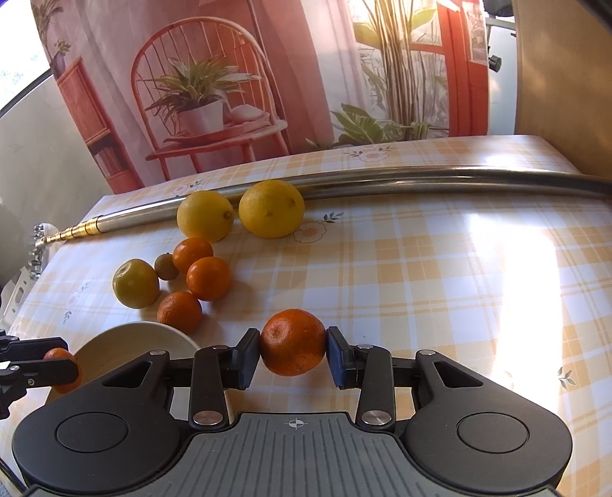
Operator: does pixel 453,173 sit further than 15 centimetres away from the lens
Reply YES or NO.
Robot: YES
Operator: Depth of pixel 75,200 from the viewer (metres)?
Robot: 1.024 metres
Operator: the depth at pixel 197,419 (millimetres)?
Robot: 56 millimetres
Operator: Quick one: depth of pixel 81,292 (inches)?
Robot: 12.0 inches
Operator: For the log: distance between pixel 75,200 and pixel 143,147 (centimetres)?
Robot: 60.6 centimetres
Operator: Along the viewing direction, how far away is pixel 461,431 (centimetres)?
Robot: 4.8 centimetres
